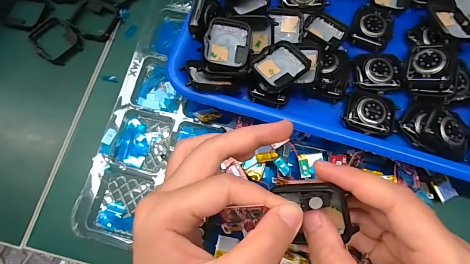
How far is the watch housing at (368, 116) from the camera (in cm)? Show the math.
Endpoints: (344, 107), (394, 119)
True span ≈ 4.4 cm
Apparent span = √((394 − 344)² + (119 − 107)²) = 51 px
Focal length ≈ 320 px
Depth = focal length × true span / apparent span = 320 × 4.4 / 51 = 27.6 cm
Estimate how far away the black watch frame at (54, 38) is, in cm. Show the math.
Endpoints: (42, 22), (71, 57)
True span ≈ 4.4 cm
Apparent span = √((71 − 42)² + (57 − 22)²) = 45 px
Depth = focal length × true span / apparent span = 320 × 4.4 / 45 = 31.3 cm
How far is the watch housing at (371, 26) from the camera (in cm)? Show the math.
Endpoints: (380, 8), (367, 50)
True span ≈ 4.0 cm
Apparent span = √((380 − 367)² + (50 − 8)²) = 44 px
Depth = focal length × true span / apparent span = 320 × 4.0 / 44 = 29.1 cm
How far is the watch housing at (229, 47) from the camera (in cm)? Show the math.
Endpoints: (227, 18), (227, 71)
True span ≈ 4.5 cm
Apparent span = 71 − 18 = 53 px
Depth = focal length × true span / apparent span = 320 × 4.5 / 53 = 27.2 cm
